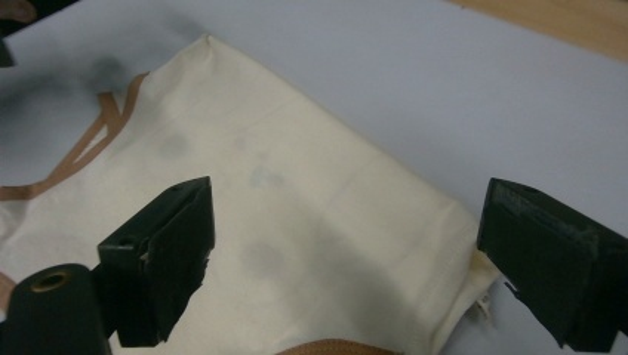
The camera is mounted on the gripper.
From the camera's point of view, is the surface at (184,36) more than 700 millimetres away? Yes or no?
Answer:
no
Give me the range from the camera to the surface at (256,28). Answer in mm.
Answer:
291 millimetres
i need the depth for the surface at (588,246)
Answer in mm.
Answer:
61 millimetres
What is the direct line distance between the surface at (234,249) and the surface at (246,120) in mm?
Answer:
96 millimetres
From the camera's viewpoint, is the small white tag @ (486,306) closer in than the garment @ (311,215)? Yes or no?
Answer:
yes
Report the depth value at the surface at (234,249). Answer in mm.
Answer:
173 millimetres
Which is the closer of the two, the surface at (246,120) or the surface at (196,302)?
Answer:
the surface at (196,302)
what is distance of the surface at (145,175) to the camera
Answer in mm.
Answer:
217 millimetres
